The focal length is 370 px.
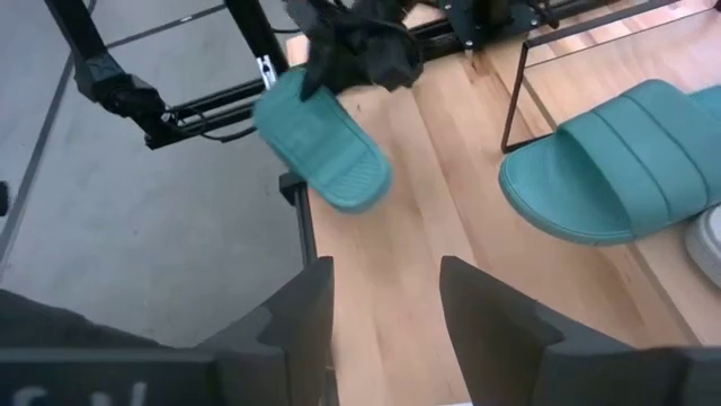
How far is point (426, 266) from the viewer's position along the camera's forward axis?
1.511ft

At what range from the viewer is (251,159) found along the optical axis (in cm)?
179.9

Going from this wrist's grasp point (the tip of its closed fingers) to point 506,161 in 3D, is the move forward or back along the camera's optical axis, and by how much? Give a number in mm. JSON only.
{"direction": "forward", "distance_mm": 200}

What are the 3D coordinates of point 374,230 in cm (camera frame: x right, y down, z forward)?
(2.4, 3.5, 50.2)

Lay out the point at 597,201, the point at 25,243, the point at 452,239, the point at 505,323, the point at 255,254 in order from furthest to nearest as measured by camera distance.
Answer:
the point at 25,243 > the point at 255,254 > the point at 452,239 > the point at 597,201 > the point at 505,323

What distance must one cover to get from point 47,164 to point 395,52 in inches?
102.77

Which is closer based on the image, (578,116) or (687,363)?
(687,363)

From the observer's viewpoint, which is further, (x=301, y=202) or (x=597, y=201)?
(x=301, y=202)

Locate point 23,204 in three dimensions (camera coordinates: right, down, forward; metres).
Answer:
(-1.898, -0.003, 2.044)

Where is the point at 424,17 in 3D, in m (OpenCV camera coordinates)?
(0.125, -0.350, 0.676)

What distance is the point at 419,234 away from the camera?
483 millimetres

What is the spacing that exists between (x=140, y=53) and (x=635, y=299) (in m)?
3.018

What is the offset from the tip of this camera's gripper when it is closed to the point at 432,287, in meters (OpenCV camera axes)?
(0.081, 0.082, 0.338)

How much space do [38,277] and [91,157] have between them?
0.720 meters

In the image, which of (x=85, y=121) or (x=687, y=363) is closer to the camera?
(x=687, y=363)

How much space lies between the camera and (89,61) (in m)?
0.541

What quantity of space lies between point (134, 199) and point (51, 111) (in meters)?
1.229

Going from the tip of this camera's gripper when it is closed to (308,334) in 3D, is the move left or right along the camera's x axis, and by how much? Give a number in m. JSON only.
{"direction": "left", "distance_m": 0.020}

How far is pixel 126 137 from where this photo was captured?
2.113m

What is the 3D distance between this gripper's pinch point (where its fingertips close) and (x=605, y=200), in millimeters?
237

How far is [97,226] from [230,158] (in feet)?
2.499

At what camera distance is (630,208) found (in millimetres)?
251

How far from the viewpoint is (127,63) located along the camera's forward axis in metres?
2.478

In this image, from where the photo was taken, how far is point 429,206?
49.9cm

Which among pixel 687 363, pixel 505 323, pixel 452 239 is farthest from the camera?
pixel 452 239

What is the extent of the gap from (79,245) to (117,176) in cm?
40.4

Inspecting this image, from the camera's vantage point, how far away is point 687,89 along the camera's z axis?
33.0 centimetres
